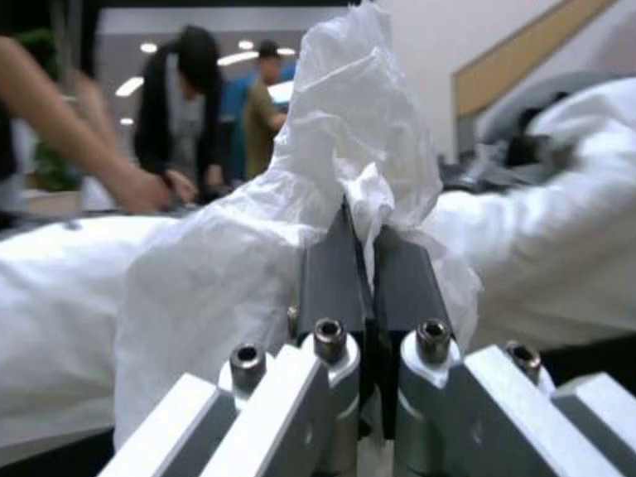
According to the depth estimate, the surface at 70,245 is 58.2 centimeters from the camera.
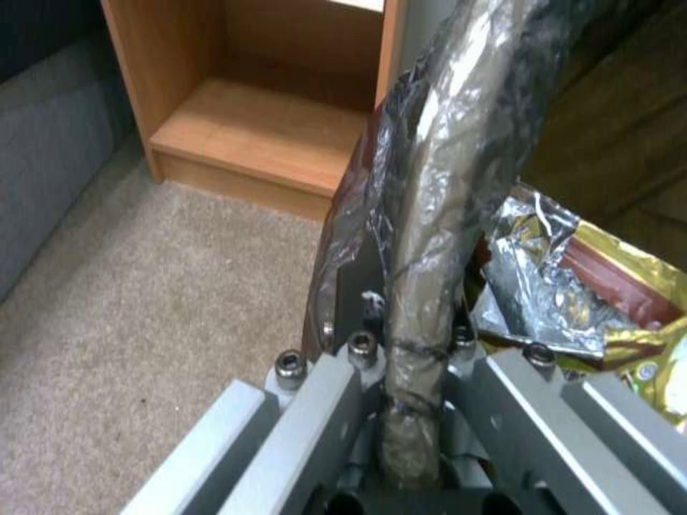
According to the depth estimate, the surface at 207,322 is 45.0 centimeters from the camera.
